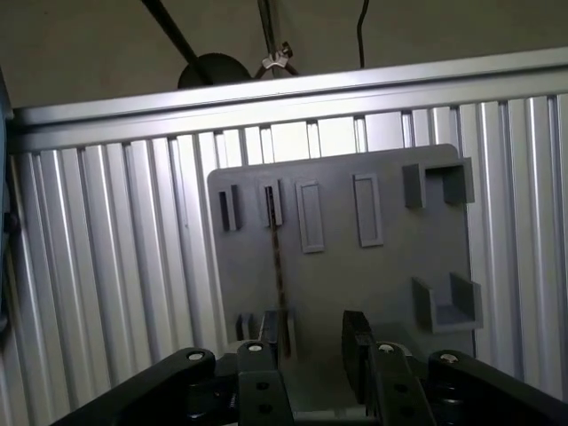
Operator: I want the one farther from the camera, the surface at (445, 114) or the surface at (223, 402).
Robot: surface at (445, 114)
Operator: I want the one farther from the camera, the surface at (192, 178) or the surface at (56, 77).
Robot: surface at (56, 77)
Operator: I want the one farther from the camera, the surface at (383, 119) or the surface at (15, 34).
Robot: surface at (15, 34)
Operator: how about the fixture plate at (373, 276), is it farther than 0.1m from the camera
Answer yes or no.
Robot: Yes.
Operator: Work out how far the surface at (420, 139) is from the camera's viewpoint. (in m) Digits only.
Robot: 0.29
